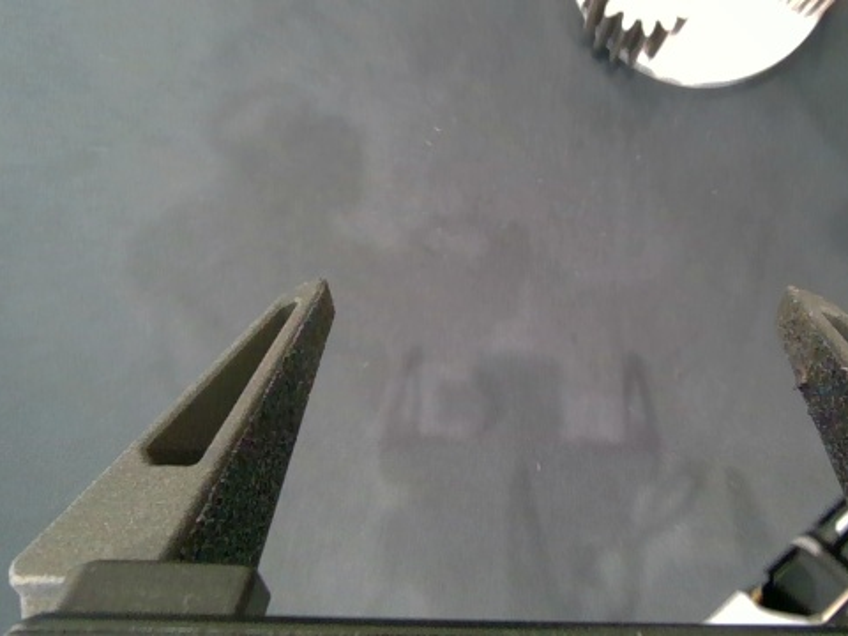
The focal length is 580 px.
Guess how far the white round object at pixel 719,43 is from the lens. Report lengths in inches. about 11.1in
